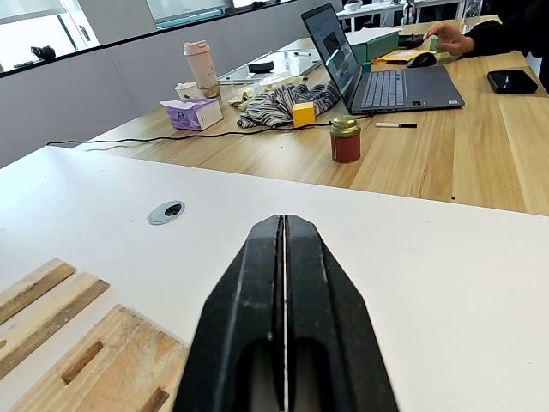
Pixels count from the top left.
Of the two, the surface at <449, 144> and the table at <447, 283>, which one is farther back? the surface at <449, 144>
Of the two, the surface at <223, 130> and the surface at <454, 115>, which one is farther back? the surface at <223, 130>
Of the two, the surface at <122, 219> and the surface at <145, 281>, which one is farther back? the surface at <122, 219>
Of the two, the surface at <416, 212> and the surface at <457, 121>, which one is farther back? the surface at <457, 121>
If you measured straight from the surface at <145, 281> to the table at <447, 283> with a ruler, what would you get? 33.6 cm
